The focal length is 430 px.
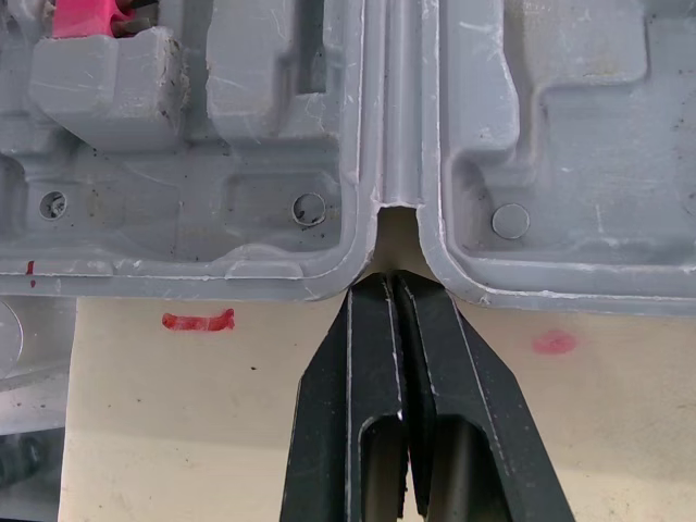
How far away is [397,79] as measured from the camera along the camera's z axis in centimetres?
8.3

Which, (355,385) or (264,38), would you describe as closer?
(355,385)

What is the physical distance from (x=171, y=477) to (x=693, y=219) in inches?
5.81

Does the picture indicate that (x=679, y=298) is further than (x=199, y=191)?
No

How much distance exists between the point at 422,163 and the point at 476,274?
0.075 ft

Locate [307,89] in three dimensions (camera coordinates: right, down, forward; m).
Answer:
(-0.010, -0.040, 0.099)

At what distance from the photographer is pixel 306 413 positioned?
0.060 meters

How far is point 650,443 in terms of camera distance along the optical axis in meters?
0.103

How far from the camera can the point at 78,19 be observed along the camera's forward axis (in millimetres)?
99

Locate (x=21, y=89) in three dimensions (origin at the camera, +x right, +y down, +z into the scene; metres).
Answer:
(-0.084, -0.044, 0.109)

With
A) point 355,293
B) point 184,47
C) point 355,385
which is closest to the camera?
point 355,385

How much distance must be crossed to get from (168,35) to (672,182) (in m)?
0.120

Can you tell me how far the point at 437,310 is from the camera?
7.6cm

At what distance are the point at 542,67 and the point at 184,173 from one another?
0.301ft

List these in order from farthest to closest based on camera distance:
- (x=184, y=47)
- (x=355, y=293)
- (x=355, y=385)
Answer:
(x=184, y=47)
(x=355, y=293)
(x=355, y=385)

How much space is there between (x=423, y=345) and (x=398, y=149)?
3.7 centimetres

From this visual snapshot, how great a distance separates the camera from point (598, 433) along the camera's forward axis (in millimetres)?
103

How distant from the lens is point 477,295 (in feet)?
0.249

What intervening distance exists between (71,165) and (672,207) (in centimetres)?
15.0

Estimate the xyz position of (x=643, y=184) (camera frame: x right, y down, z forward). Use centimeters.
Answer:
(6.6, -1.7, 9.3)

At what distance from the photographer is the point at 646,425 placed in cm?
10.3

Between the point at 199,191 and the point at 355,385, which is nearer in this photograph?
the point at 355,385

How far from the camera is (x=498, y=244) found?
0.318ft
